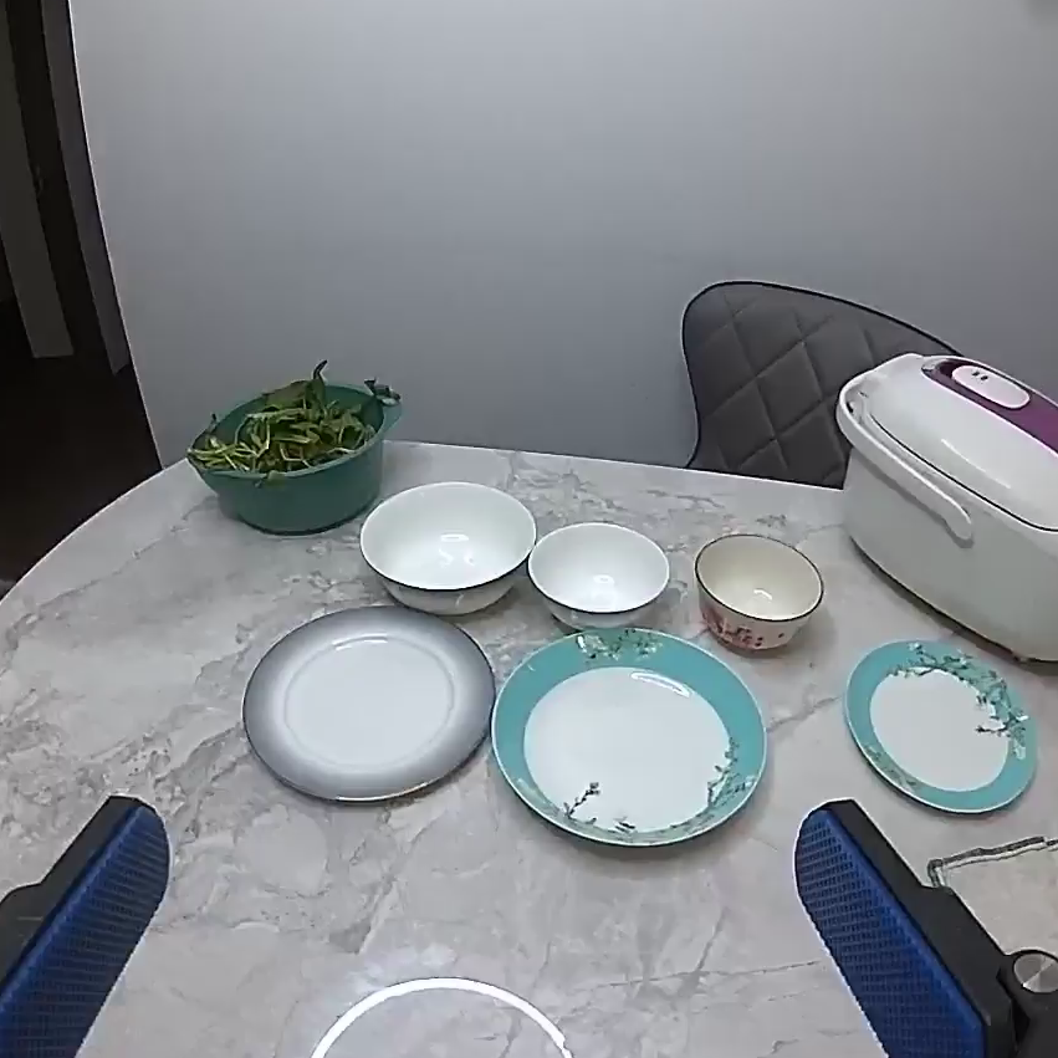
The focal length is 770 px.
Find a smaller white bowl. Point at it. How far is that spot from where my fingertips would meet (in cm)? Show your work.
Where the fingertips would meet: pixel (489, 805), depth ≈ 13.1 cm
Smaller white bowl: pixel (601, 573), depth ≈ 75.4 cm
Forward = object depth - fingertip depth = 75.4 - 13.1 = 62.3 cm
Right of the fingertips ≈ 10.8 cm
Down from the fingertips ≈ -6.4 cm
Total distance = sqrt(forward^2 + right^2 + down^2) = sqrt(62.3^2 + 10.8^2 + (-6.4)^2) = 63.6 cm
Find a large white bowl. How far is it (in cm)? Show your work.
Position in the image: (449, 548)
Edge pixels: (361, 548), (531, 548)
Size in pixels = 531 - 361 = 170 px
Real size ≈ 17.3 cm
Distance from the camera = focal length * real size / size in pixels = 770 * 17.3 / 170 = 78.4 cm
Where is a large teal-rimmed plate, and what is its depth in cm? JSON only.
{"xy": [629, 735], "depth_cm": 61.8}
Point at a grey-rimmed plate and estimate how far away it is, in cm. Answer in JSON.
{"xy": [368, 704], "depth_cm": 64.4}
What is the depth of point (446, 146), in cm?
103.6
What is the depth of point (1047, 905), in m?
0.458
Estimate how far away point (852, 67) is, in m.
0.810
